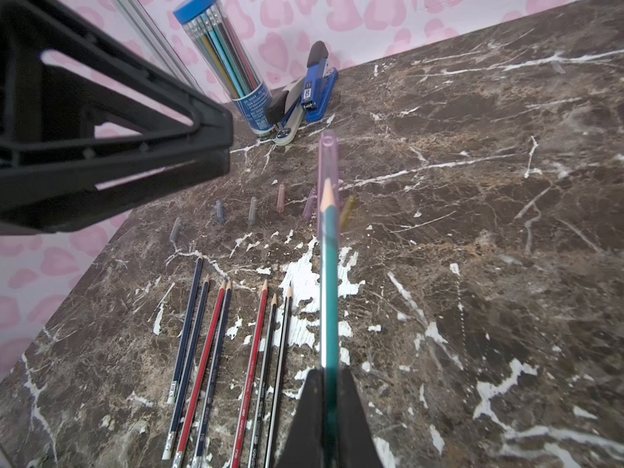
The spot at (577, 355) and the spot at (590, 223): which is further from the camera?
the spot at (590, 223)

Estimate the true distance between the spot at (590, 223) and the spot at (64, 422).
582 millimetres

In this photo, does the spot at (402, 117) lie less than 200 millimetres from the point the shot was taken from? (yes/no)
no

